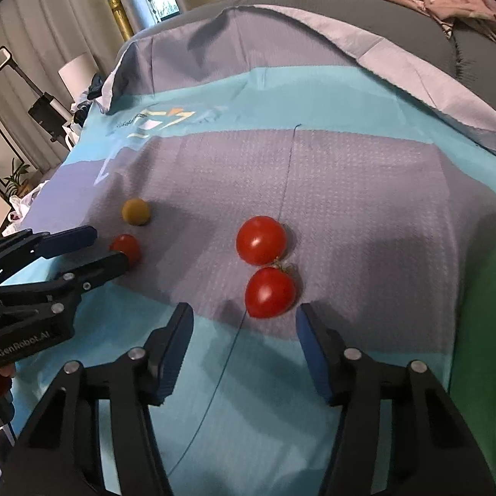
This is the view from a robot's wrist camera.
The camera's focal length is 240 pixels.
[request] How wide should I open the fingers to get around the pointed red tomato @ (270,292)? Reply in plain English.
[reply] The physical width of the pointed red tomato @ (270,292) comes out to 2.9 centimetres.
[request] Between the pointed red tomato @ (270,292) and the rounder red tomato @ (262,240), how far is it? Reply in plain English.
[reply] The straight-line distance between the rounder red tomato @ (262,240) and the pointed red tomato @ (270,292) is 3.2 centimetres.
